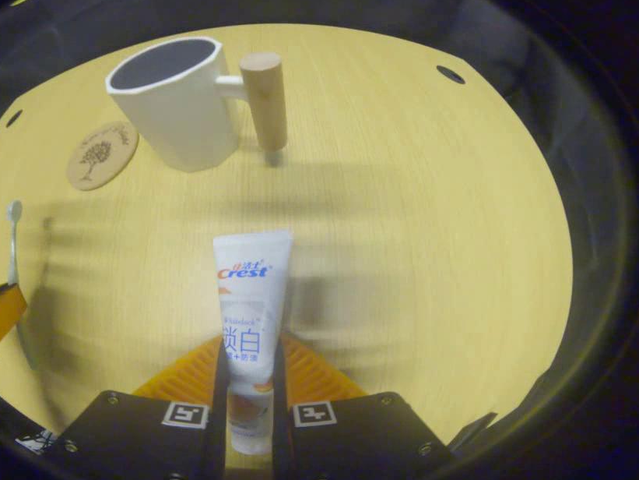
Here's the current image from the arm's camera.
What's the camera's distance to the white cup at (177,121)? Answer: 4.7 in
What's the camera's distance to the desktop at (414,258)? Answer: 7.0 in
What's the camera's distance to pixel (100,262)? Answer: 5.5 in
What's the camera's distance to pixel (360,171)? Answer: 7.6 in
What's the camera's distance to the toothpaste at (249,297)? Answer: 4.6 in
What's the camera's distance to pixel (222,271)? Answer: 4.7 in
